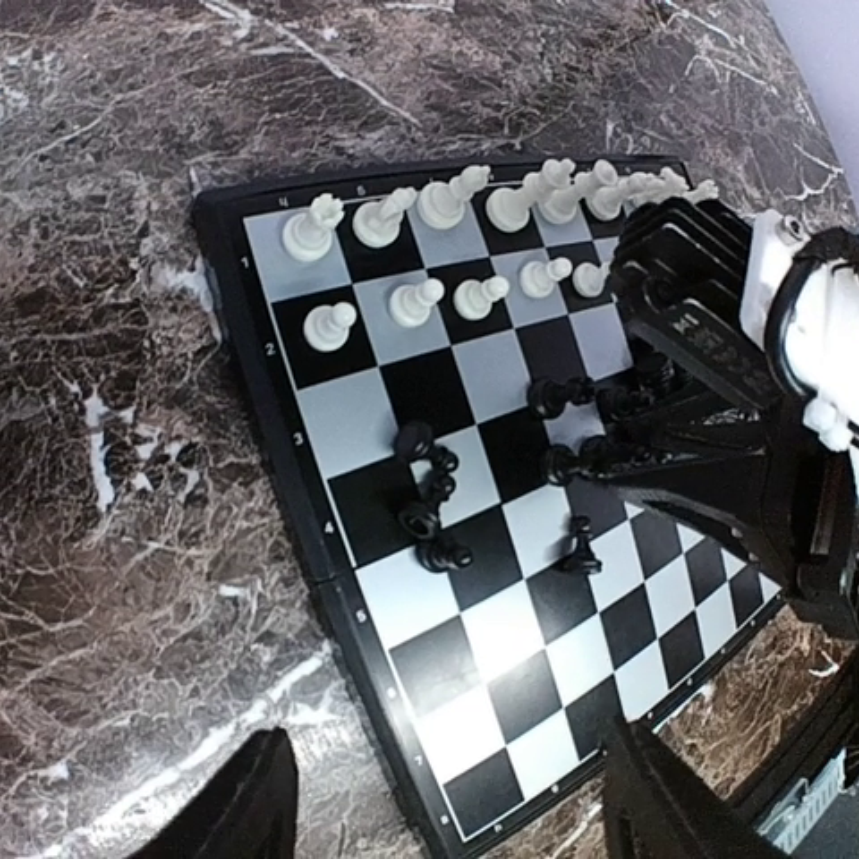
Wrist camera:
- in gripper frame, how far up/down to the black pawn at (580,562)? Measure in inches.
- down 2.3 in
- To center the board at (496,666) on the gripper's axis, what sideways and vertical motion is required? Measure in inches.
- right 0.8 in and down 3.6 in
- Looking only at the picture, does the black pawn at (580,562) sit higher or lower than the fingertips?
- higher
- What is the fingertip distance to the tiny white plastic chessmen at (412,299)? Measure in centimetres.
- approximately 15.8 cm
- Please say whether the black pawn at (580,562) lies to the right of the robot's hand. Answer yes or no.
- yes
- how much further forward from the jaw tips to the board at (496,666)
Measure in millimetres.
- approximately 110 mm
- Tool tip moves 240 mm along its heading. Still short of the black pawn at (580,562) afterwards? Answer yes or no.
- no
